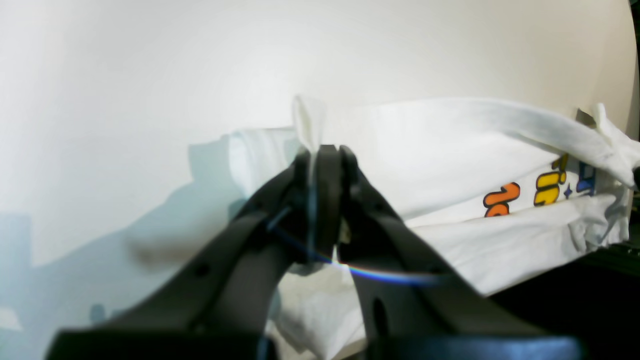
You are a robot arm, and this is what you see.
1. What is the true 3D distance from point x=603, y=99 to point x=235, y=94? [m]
About 0.518 metres
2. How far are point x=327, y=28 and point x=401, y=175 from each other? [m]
About 0.114 metres
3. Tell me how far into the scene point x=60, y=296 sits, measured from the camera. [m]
About 0.126 metres
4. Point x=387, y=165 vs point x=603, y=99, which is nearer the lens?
Point x=387, y=165
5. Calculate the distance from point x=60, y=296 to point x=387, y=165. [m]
About 0.198 metres
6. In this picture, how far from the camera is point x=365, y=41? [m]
About 0.190 metres
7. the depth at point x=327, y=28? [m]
About 0.175 metres
